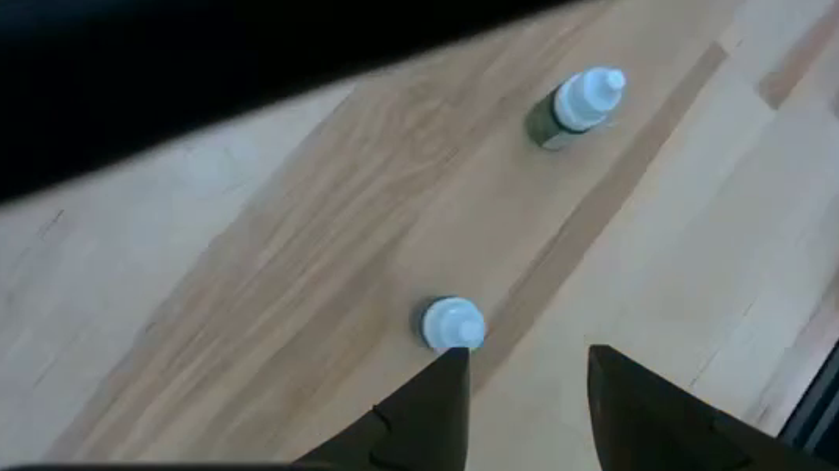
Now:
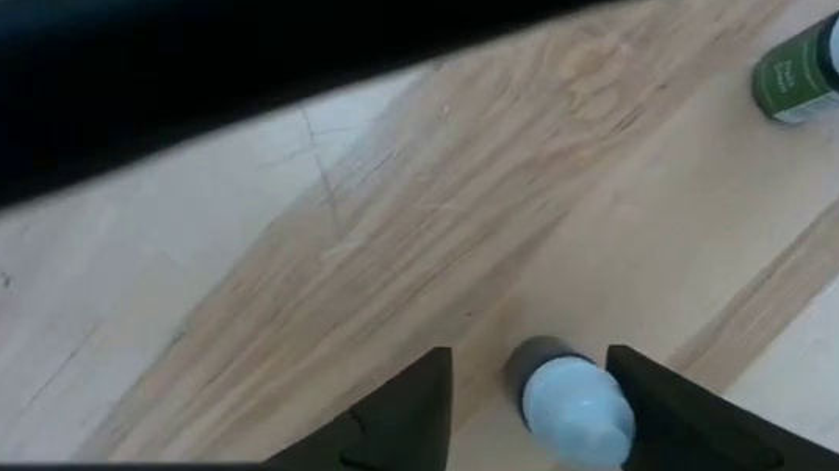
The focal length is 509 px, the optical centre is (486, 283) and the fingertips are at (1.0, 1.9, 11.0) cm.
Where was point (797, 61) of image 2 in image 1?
[543, 114]
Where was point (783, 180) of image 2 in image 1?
[553, 185]
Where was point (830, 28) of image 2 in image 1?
[554, 95]
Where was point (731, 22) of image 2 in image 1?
[511, 89]
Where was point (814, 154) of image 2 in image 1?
[570, 167]
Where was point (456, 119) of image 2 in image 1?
[339, 159]
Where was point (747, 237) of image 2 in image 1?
[535, 222]
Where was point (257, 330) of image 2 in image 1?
[209, 315]
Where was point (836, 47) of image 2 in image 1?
[558, 106]
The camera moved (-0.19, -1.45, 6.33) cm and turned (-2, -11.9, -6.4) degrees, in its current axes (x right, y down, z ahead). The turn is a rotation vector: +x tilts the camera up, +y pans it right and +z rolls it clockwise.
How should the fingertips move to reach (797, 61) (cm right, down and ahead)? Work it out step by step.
In image 1: (543, 114)
Lens distortion: small
Without the rotation = (543, 114) rotated by (2, 11.9, 6.4) degrees = (677, 99)
Parallax in x = 677 - 797 = -120 px
Pixels from centre = 677 - 486 = 191 px
Depth = (focal length * move right - pixels from centre * move ahead) / parallax = (509 * (-0.19) - 191 * 6.33) / (-120) = (-96.71 - 1209.03) / (-120) = -1305.74 / (-120) = 10.9 cm
Right of the camera = (x - centre x) * depth / focal length = (797 - 486) * 10.9 / 509 = 6.7 cm
Down from the camera = (y - centre y) * depth / focal length = (61 - 283) * 10.9 / 509 = -4.8 cm
From the fingertips = (right, down, depth) - fingertips = (6.7, -4.8, 10.9) - (1.0, 1.9, 11.0) = (5.7, -6.7, -0.1) cm
Between the fingers? no
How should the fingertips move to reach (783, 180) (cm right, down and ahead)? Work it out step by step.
In image 1: (553, 185)
Lens distortion: small
Without the rotation = (553, 185) rotated by (2, 11.9, 6.4) degrees = (678, 175)
Parallax in x = 678 - 783 = -105 px
Pixels from centre = 678 - 486 = 192 px
Depth = (focal length * move right - pixels from centre * move ahead) / parallax = (509 * (-0.19) - 192 * 6.33) / (-105) = (-96.71 - 1215.36) / (-105) = -1312.07 / (-105) = 12.5 cm
Right of the camera = (x - centre x) * depth / focal length = (783 - 486) * 12.5 / 509 = 7.3 cm
Down from the camera = (y - centre y) * depth / focal length = (180 - 283) * 12.5 / 509 = -2.5 cm
From the fingertips = (right, down, depth) - fingertips = (7.3, -2.5, 12.5) - (1.0, 1.9, 11.0) = (6.3, -4.4, 1.5) cm
Between the fingers? no
